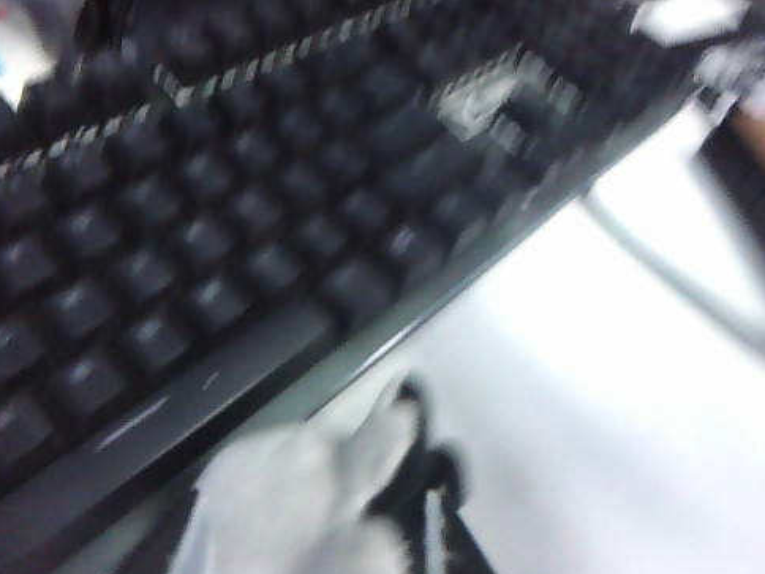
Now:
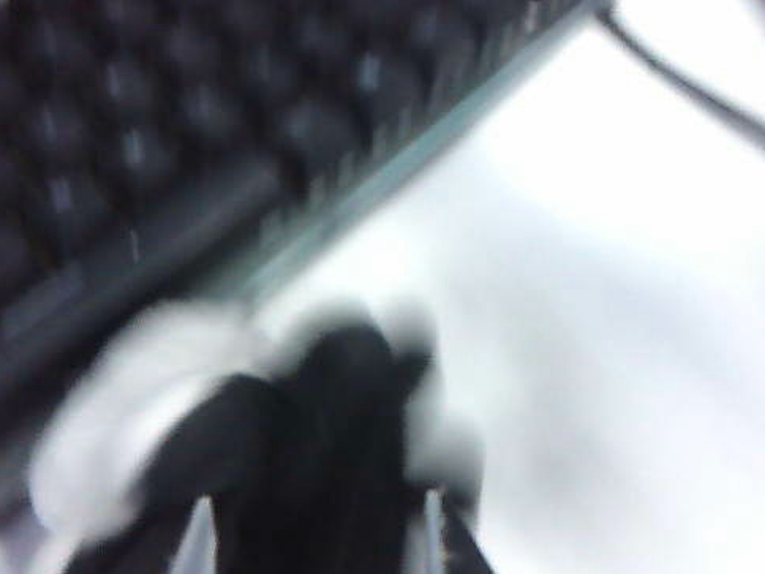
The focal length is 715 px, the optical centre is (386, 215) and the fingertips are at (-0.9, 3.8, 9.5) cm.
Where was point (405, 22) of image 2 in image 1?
[431, 199]
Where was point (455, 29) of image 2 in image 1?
[470, 205]
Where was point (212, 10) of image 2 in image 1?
[275, 177]
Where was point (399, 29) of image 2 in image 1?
[426, 204]
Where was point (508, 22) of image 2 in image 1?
[512, 202]
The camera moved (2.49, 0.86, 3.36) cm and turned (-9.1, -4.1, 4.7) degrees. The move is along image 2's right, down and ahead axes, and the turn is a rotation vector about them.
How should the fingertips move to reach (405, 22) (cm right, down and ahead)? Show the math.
Match in image 1: (431, 199)
Lens distortion: small
Corrected for the turn = (431, 199) rotated by (9.1, 4.1, -4.7) degrees = (478, 78)
Disparity in x = 478 - 405 = 73 px
Pixels from centre = 478 - 386 = 92 px
Depth = (focal length * move right - pixels from centre * move ahead) / disparity = (715 * 2.49 - 92 * 3.36) / 73 = (1780.35 - 309.12) / 73 = 1471.23 / 73 = 20.2 cm
Right of the camera = (x - centre x) * depth / focal length = (405 - 386) * 20.2 / 715 = 0.5 cm
Down from the camera = (y - centre y) * depth / focal length = (22 - 215) * 20.2 / 715 = -5.5 cm
From the fingertips = (right, down, depth) - fingertips = (0.5, -5.5, 20.2) - (-0.9, 3.8, 9.5) = (1.4, -9.3, 10.7) cm
Is that point where the fingertips would close? no
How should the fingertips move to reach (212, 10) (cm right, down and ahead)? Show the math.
Match in image 1: (275, 177)
Lens distortion: small
Corrected for the turn = (275, 177) rotated by (9.1, 4.1, -4.7) degrees = (318, 69)
Disparity in x = 318 - 212 = 106 px
Pixels from centre = 318 - 386 = -68 px
Depth = (focal length * move right - pixels from centre * move ahead) / disparity = (715 * 2.49 - (-68) * 3.36) / 106 = (1780.35 - (-228.48)) / 106 = 2008.83 / 106 = 19.0 cm
Right of the camera = (x - centre x) * depth / focal length = (212 - 386) * 19.0 / 715 = -4.6 cm
Down from the camera = (y - centre y) * depth / focal length = (10 - 215) * 19.0 / 715 = -5.4 cm
From the fingertips = (right, down, depth) - fingertips = (-4.6, -5.4, 19.0) - (-0.9, 3.8, 9.5) = (-3.7, -9.2, 9.5) cm
Is that point where the fingertips would close? no
